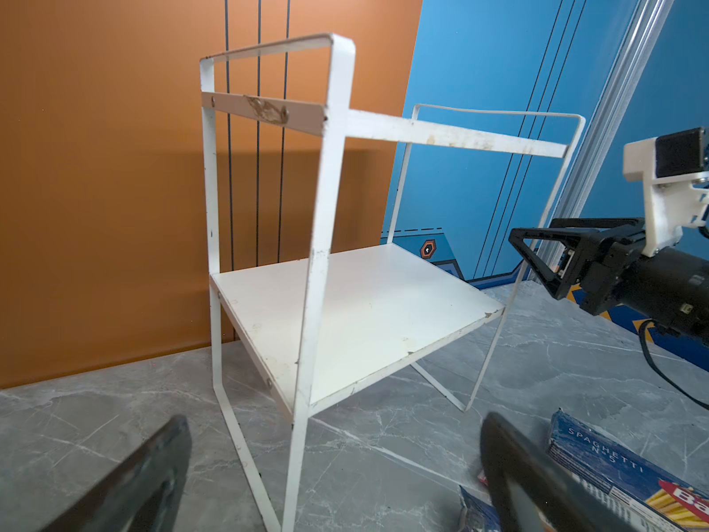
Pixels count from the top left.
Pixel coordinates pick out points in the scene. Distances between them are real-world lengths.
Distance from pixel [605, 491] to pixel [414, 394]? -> That's roughly 8.6 in.
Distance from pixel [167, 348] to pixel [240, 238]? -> That's roughly 7.9 in.
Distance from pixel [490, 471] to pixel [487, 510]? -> That's roughly 10.2 in.
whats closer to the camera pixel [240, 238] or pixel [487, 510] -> pixel [487, 510]
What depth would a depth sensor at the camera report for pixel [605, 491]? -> I'd estimate 13.6 in.
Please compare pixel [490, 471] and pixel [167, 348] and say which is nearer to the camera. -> Pixel [490, 471] is in front.
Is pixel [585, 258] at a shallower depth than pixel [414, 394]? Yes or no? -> Yes
